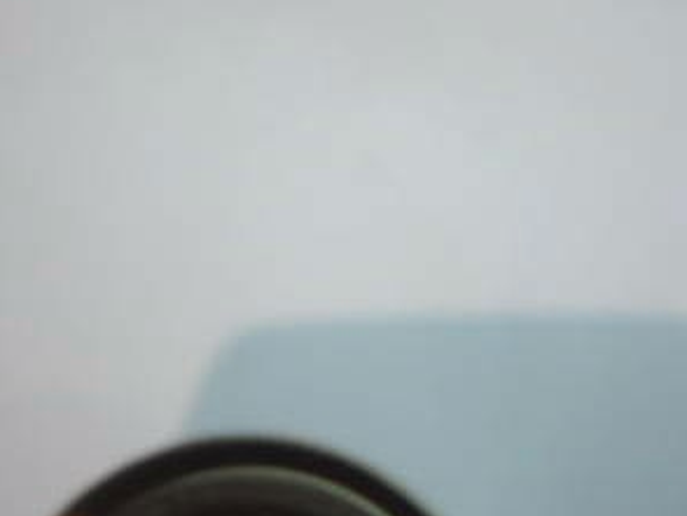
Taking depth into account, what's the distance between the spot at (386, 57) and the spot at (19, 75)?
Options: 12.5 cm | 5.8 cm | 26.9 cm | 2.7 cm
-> 5.8 cm
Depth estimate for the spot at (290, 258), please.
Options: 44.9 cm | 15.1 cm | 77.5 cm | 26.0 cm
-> 15.1 cm
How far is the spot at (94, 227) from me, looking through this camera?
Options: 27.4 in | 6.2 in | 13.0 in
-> 6.2 in
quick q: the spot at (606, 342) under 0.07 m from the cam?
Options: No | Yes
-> No
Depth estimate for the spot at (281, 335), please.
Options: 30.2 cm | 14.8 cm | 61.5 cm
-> 14.8 cm
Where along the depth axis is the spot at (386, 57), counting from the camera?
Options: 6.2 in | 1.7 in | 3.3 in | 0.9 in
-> 6.2 in
